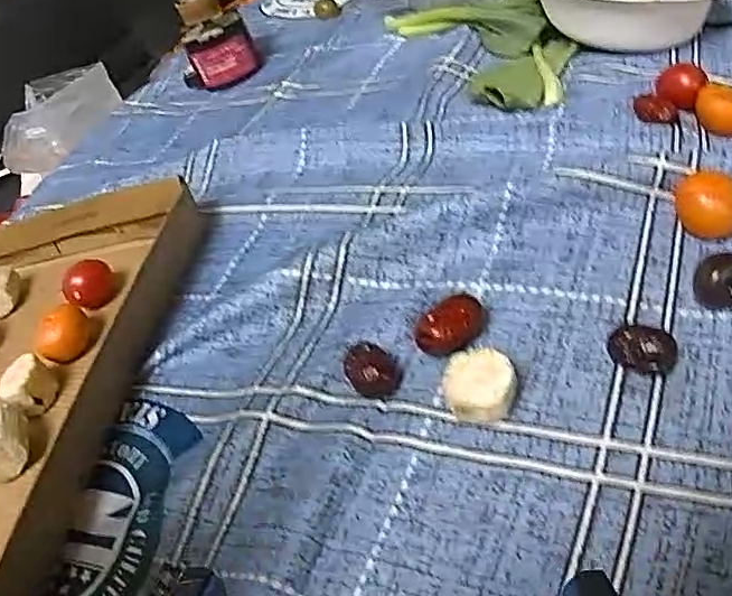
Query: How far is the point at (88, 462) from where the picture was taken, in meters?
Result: About 0.296 m.
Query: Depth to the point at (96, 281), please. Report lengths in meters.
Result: Maybe 0.385 m.
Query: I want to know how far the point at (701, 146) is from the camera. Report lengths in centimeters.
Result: 33.4 cm, roughly.
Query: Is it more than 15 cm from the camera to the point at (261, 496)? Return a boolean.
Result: true
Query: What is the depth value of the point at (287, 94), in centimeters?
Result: The point at (287, 94) sits about 52.3 cm away.
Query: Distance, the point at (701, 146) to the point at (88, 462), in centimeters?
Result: Roughly 34.9 cm.
